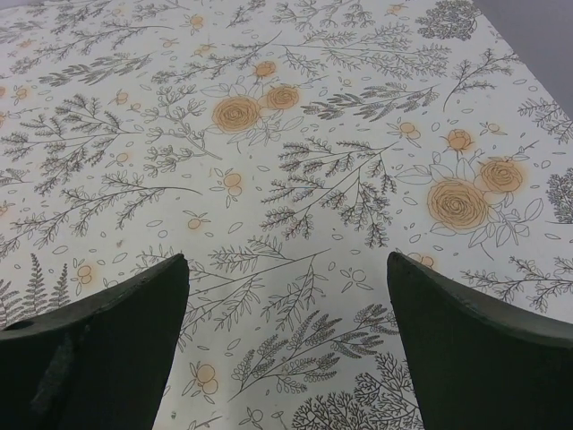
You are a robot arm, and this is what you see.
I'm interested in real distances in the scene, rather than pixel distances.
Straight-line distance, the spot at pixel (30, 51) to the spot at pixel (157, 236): 268 mm.
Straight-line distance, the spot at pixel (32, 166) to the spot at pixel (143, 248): 130 mm.
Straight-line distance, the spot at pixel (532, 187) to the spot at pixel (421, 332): 186 mm.
